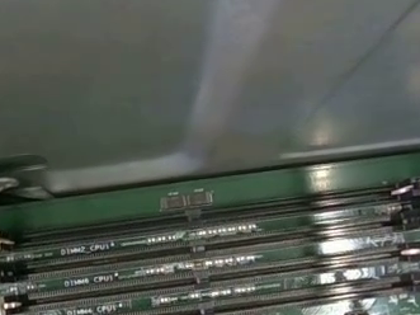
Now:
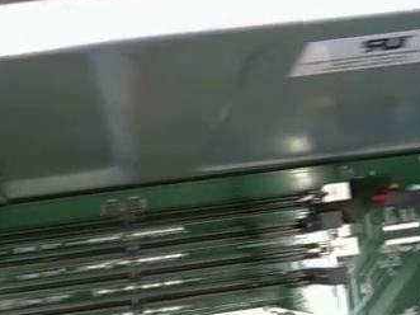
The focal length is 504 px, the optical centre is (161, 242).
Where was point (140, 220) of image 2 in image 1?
[206, 216]
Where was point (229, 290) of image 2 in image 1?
[311, 298]
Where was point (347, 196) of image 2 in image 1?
out of view
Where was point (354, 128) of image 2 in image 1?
out of view
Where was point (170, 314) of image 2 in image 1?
out of view
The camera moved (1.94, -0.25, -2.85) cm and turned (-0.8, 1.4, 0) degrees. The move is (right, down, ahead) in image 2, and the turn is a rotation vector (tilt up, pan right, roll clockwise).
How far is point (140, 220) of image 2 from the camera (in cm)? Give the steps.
Same point in image 1: (206, 216)
Lens distortion: small
Without the rotation = (206, 216) rotated by (0.8, -1.4, 0) degrees = (194, 209)
Parallax in x = 194 - 140 = 54 px
Pixels from centre = 194 - 161 = 33 px
Depth = (focal length × move right - pixels from centre × move ahead) / parallax = (504 × 1.94 - 33 × (-2.85)) / 54 = (977.76 - (-94.05)) / 54 = 1071.81 / 54 = 19.8 cm
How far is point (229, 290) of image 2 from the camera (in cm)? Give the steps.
Same point in image 1: (311, 298)
Lens distortion: small
Without the rotation = (311, 298) rotated by (0.8, -1.4, 0) degrees = (297, 291)
Parallax in x = 297 - 229 = 68 px
Pixels from centre = 297 - 161 = 136 px
Depth = (focal length × move right - pixels from centre × move ahead) / parallax = (504 × 1.94 - 136 × (-2.85)) / 68 = (977.76 - (-387.6)) / 68 = 1365.36 / 68 = 20.1 cm
